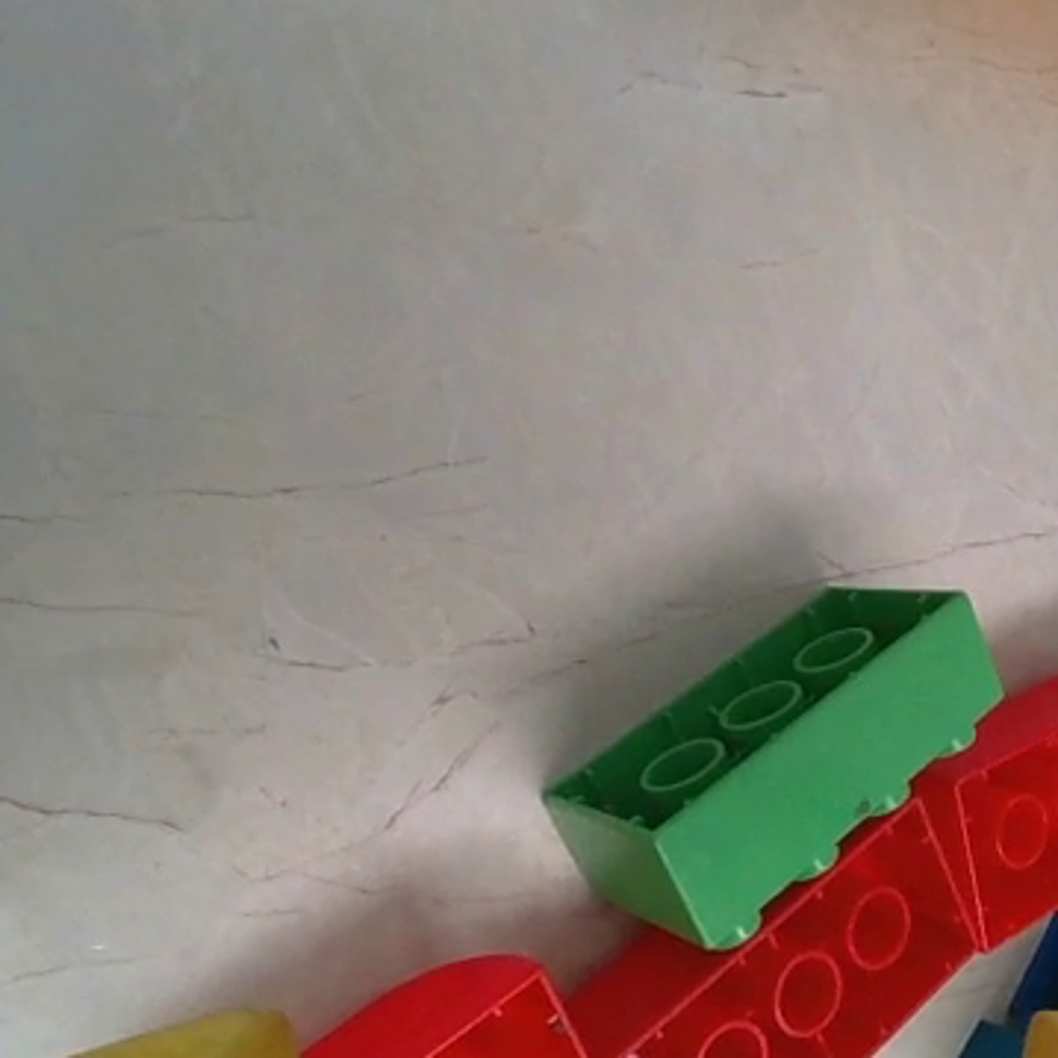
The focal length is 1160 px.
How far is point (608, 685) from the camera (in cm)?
17.8
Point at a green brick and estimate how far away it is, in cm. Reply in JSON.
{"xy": [732, 797], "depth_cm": 15.2}
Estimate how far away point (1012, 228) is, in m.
0.219
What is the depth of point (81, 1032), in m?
0.141
